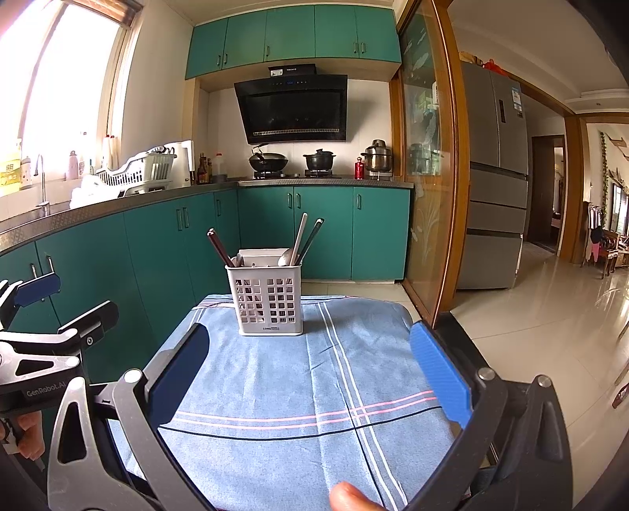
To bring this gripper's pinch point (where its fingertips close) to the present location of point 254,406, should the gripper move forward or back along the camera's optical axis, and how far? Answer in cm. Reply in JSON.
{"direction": "forward", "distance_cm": 18.1}

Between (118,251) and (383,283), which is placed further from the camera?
(383,283)

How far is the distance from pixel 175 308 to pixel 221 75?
1894 millimetres

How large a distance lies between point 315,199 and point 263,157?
0.52m

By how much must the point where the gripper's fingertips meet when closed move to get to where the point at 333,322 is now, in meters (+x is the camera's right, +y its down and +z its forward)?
(0.047, 0.114, 0.392)

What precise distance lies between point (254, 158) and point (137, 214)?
4.065 feet

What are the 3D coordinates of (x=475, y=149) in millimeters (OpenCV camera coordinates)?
(1164, -753, 1313)

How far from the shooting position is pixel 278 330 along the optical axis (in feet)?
1.59

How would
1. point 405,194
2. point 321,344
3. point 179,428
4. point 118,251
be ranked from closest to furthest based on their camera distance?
point 179,428, point 321,344, point 118,251, point 405,194

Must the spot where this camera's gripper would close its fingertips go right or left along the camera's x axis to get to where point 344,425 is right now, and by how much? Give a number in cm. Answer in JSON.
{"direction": "right", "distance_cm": 4.5}

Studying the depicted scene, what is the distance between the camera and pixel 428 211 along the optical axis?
1369 mm

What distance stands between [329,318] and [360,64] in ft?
6.53

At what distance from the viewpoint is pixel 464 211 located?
1.20 metres

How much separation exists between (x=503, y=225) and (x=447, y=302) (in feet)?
2.73

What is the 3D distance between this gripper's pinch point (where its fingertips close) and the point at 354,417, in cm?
26.1

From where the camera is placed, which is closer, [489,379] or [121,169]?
[489,379]

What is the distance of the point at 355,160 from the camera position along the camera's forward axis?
2.06m

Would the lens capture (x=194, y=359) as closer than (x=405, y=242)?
Yes

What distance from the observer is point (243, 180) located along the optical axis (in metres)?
2.15

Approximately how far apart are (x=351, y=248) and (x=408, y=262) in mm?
460

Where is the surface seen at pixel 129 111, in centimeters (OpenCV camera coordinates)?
(-115.6, -91.6, 100.1)

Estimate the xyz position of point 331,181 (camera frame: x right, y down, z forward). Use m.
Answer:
(0.143, -0.515, 1.630)

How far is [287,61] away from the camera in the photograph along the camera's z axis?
4.768ft

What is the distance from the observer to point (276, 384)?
359 mm

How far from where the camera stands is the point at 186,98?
1551 millimetres

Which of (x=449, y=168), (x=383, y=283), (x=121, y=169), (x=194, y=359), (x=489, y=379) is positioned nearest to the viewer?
(x=489, y=379)

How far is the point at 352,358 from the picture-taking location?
417mm
